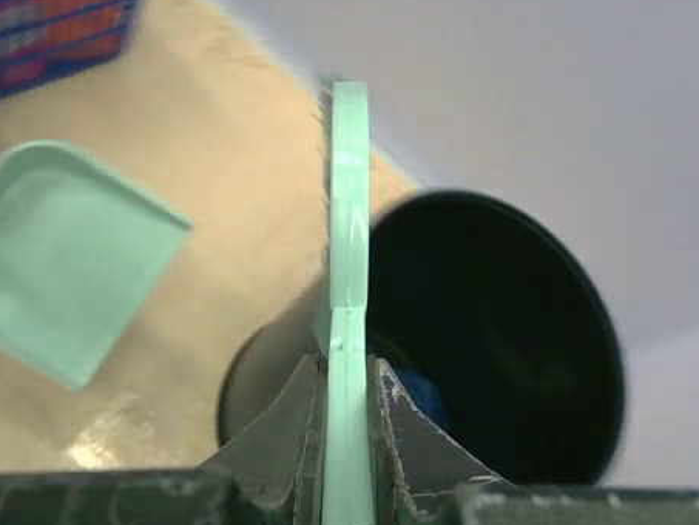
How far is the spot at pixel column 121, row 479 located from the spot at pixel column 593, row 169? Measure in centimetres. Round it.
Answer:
69 cm
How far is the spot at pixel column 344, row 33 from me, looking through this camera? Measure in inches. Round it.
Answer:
28 in
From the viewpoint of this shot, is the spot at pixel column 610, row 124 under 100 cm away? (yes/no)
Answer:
Yes
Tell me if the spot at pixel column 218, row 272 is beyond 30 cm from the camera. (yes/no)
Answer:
Yes
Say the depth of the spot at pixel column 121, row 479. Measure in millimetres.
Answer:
34 mm
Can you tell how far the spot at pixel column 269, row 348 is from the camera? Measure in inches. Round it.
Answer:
19 in
